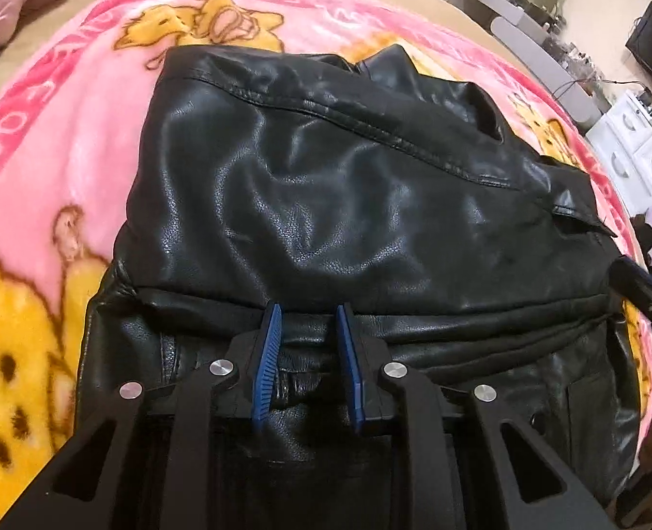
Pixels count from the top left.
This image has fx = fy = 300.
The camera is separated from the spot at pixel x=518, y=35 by 123 cm.
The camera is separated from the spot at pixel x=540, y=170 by 20 cm.
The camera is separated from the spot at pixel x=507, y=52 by 78 cm.
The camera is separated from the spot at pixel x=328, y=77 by 15 cm.
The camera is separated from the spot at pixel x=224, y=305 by 11 cm.
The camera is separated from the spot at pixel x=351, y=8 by 37 cm.
